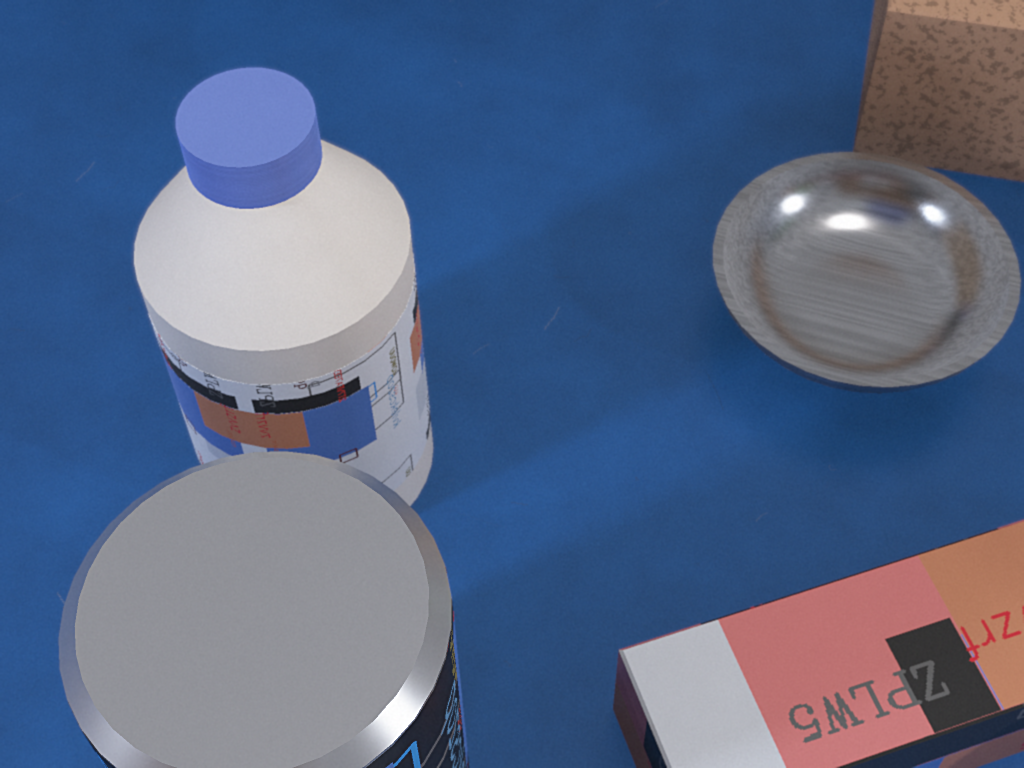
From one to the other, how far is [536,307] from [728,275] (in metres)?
0.059

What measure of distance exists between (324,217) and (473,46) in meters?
0.211

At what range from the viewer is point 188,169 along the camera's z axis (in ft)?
1.075

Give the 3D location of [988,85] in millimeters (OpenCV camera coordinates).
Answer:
(145, -91, 460)

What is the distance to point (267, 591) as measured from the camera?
0.285 meters

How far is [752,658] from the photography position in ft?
1.166

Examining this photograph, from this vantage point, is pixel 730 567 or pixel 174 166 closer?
pixel 730 567

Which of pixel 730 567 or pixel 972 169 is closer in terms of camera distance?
pixel 730 567

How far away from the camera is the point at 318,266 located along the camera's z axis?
337 mm

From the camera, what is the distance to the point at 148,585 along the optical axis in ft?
0.939

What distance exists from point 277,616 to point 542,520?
14.7 centimetres

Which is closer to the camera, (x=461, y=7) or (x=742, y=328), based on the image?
(x=742, y=328)

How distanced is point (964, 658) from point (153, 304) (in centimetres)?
20.5

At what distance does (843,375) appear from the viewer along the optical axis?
419mm

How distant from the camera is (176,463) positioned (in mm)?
432

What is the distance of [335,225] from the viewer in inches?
13.33

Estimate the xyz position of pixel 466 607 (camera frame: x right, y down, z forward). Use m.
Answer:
(-0.012, 0.060, 0.405)

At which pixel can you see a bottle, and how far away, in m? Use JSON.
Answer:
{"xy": [285, 287], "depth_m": 0.336}
